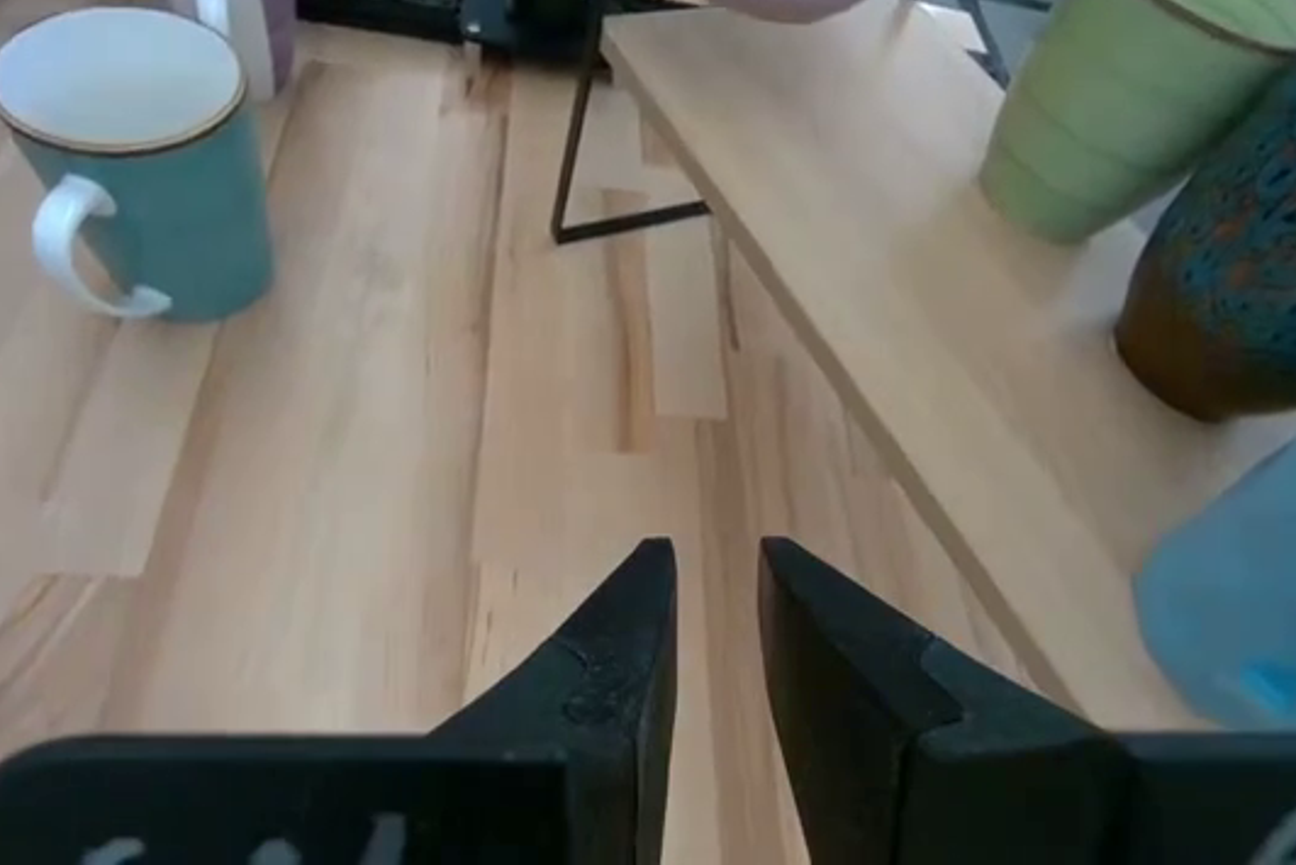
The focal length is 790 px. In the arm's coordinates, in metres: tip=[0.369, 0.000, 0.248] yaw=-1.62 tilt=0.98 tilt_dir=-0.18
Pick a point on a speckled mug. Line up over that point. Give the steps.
Speckled mug: at (1280, 296)
Going straight down, the gripper lands at: (546, 833)
Offset right in the image ≈ 0.200 m
Offset up in the image ≈ 0.129 m
Image right, in the arm's axes = (cos(yaw), sin(yaw)) = (cos(-1.62), sin(-1.62)) = (-0.049, -0.999)
Image up, in the arm's axes = (-sin(yaw), cos(yaw)) = (0.999, -0.049)
Move = offset right × image right + offset up × image up = 0.200 × (-0.049, -0.999) + 0.129 × (0.999, -0.049) = (0.119, -0.206) m
New position = tip + move = (0.369, 0.000) + (0.119, -0.206) = (0.488, -0.206) m
Distance to move = √(0.119² + (-0.206)²) = 0.238 m
Lined up before the move (within 0.02 m)? 0.238 ≥ 0.02, so no
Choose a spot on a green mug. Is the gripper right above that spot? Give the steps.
Green mug: at (115, 81)
Going straight down, the gripper lands at: (546, 833)
Offset right in the image ≈ -0.212 m
Offset up in the image ≈ 0.256 m
Image right, in the arm's axes = (cos(yaw), sin(yaw)) = (cos(-1.62), sin(-1.62)) = (-0.049, -0.999)
Image up, in the arm's axes = (-sin(yaw), cos(yaw)) = (0.999, -0.049)
Move = offset right × image right + offset up × image up = -0.212 × (-0.049, -0.999) + 0.256 × (0.999, -0.049) = (0.266, 0.199) m
New position = tip + move = (0.369, 0.000) + (0.266, 0.199) = (0.635, 0.199) m
Distance to move = √(0.266² + 0.199²) = 0.332 m
Lined up (within 0.02 m)? 0.332 ≥ 0.02, so no
